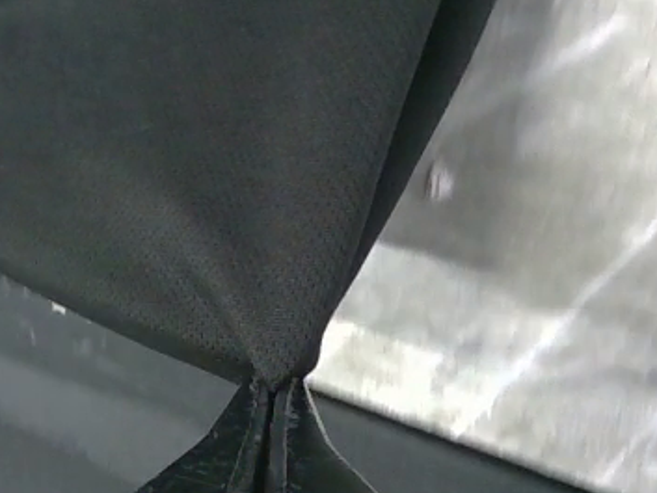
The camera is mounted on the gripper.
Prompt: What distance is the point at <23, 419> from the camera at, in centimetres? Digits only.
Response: 28.7

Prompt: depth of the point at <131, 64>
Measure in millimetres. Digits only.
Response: 194

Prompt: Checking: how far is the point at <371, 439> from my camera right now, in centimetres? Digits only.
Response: 22.4

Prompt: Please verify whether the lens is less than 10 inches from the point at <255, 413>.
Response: Yes

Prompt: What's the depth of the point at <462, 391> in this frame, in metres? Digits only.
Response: 0.206

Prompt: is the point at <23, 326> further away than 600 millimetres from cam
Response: No

